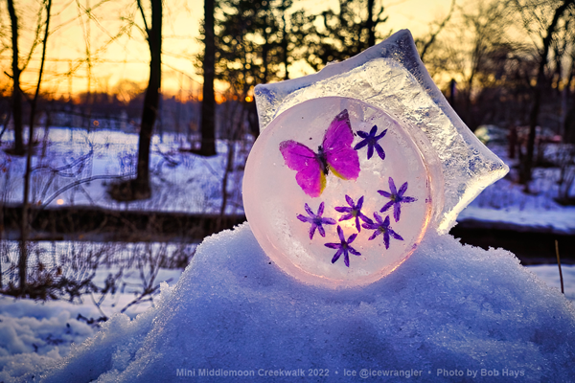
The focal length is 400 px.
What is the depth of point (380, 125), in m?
0.450
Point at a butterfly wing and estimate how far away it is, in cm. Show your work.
Pixel: (341, 147)
Endpoints: (337, 115), (345, 179)
Apparent size = sqrt((345 - 337)^2 + (179 - 115)^2) = 64 px
Actual size ≈ 7.4 cm
Distance from the camera = focal length * actual size / apparent size = 400 * 7.4 / 64 = 46.2 cm
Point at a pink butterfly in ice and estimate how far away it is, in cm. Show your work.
Pixel: (324, 157)
Endpoints: (295, 177), (353, 136)
Apparent size = sqrt((353 - 295)^2 + (177 - 136)^2) = 71 px
Actual size ≈ 8.1 cm
Distance from the camera = focal length * actual size / apparent size = 400 * 8.1 / 71 = 45.6 cm
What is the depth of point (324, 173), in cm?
46.5
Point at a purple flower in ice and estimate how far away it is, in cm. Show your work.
Pixel: (396, 198)
Endpoints: (392, 178), (396, 221)
Apparent size = sqrt((396 - 392)^2 + (221 - 178)^2) = 43 px
Actual size ≈ 4.9 cm
Distance from the camera = focal length * actual size / apparent size = 400 * 4.9 / 43 = 45.6 cm
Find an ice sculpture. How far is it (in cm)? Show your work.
Pixel: (358, 167)
Endpoints: (263, 247), (443, 98)
Apparent size = sqrt((443 - 263)^2 + (247 - 98)^2) = 234 px
Actual size ≈ 27.0 cm
Distance from the camera = focal length * actual size / apparent size = 400 * 27.0 / 234 = 46.2 cm
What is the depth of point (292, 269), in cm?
47.3
